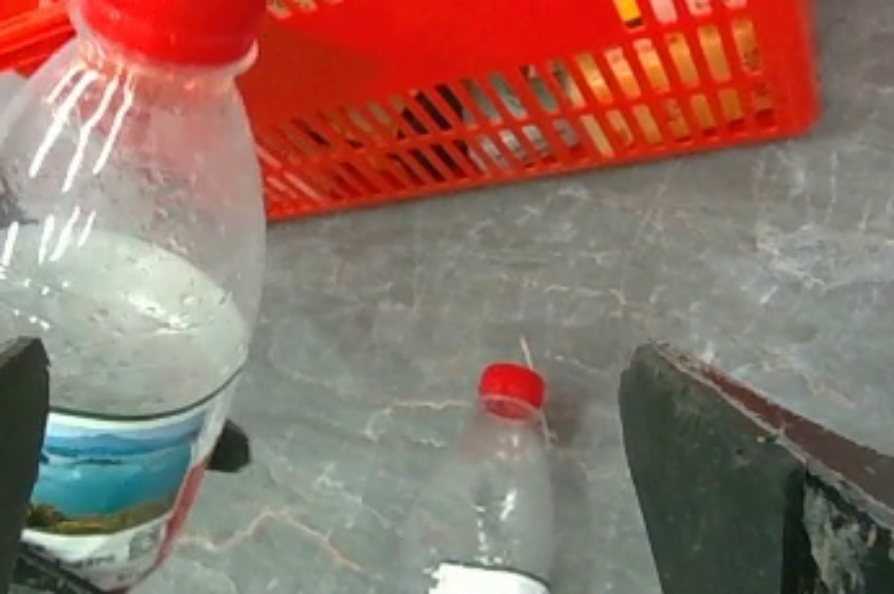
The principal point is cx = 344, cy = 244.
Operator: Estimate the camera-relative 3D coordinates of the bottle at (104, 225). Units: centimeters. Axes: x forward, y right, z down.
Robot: (18.2, -4.3, -0.3)
